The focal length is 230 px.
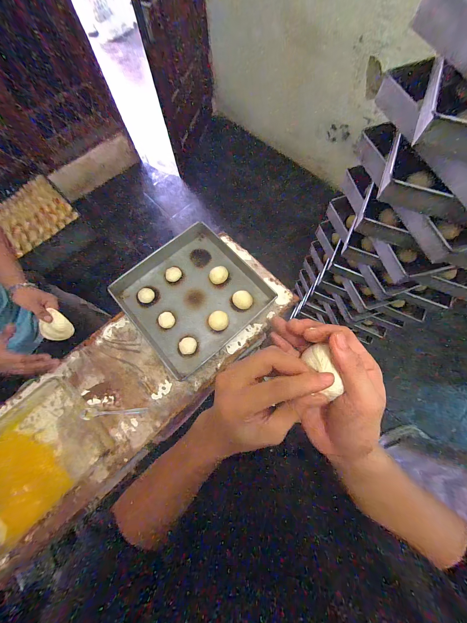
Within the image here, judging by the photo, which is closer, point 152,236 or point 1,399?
point 1,399

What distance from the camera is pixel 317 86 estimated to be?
1.615m

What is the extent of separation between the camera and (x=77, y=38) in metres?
1.415

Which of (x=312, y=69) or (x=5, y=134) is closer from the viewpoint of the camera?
(x=5, y=134)

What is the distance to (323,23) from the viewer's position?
1.376m

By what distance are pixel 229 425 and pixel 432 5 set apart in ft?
2.478

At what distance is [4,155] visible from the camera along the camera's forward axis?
1.332 m

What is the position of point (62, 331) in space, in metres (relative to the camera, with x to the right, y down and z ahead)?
(-0.457, 0.054, 0.612)

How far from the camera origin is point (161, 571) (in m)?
0.577

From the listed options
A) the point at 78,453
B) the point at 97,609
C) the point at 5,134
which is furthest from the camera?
the point at 5,134

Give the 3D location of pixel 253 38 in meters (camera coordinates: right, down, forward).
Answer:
(0.142, -1.981, 1.667)

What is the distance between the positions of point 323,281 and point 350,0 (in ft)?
5.145

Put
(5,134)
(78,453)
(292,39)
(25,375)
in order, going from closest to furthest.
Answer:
(78,453)
(25,375)
(5,134)
(292,39)

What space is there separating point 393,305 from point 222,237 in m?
0.713

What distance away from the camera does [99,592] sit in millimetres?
542

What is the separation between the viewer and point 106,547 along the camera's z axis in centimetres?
58.7

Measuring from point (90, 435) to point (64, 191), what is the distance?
175.5 centimetres

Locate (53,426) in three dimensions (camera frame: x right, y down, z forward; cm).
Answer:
(-54.8, 35.1, 70.0)

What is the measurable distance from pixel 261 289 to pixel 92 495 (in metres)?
0.784

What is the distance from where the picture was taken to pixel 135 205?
77.73 inches

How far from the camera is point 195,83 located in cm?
160.6

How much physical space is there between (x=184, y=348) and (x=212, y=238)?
1.387 feet
